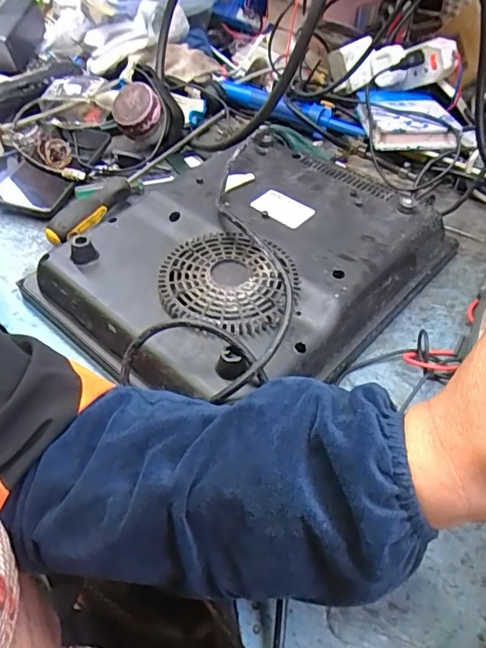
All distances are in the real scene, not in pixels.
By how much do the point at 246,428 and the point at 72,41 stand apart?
805 millimetres

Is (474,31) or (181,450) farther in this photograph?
(474,31)

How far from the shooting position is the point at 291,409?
0.817 ft

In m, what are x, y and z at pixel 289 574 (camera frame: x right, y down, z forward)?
(0.022, 0.121, 0.238)

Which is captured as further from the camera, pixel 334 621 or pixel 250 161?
pixel 250 161

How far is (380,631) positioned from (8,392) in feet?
0.857

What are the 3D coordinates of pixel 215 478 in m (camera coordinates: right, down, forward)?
(-0.014, 0.076, 0.242)

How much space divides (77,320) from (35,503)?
0.185 meters

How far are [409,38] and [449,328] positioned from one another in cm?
43.4

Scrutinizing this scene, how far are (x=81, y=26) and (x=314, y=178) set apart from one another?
0.544 meters

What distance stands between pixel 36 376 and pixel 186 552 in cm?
13.5

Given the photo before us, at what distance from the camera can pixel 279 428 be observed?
0.791 feet

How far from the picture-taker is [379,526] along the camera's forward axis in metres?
0.207

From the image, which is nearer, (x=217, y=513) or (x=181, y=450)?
(x=217, y=513)

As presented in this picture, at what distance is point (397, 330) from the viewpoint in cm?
45.7

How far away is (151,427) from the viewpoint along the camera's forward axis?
273 mm

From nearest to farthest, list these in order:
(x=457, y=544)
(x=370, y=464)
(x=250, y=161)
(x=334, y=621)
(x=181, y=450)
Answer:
(x=370, y=464) < (x=181, y=450) < (x=334, y=621) < (x=457, y=544) < (x=250, y=161)

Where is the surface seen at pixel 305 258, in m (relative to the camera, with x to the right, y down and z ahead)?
(0.056, -0.058, 0.439)

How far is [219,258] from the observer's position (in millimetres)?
433

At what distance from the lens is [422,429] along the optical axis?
22.3 cm

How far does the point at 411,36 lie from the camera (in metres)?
0.657

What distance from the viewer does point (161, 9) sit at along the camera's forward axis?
0.702m

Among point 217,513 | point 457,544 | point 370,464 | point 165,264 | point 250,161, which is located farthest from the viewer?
point 250,161
